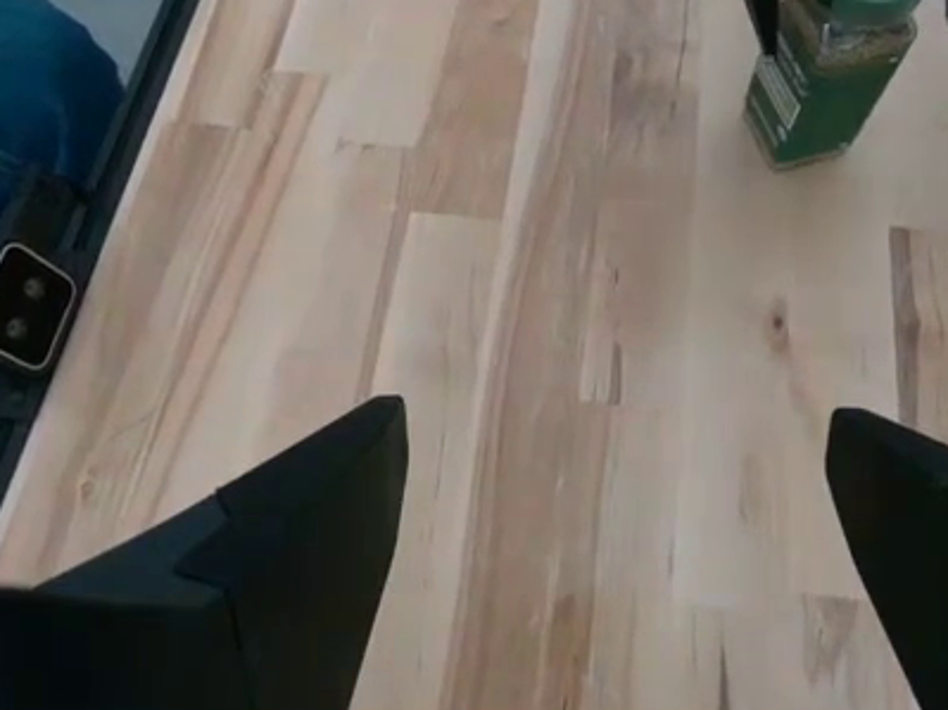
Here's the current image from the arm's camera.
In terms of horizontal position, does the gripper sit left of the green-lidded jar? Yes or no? yes
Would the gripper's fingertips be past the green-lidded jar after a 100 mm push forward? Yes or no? no
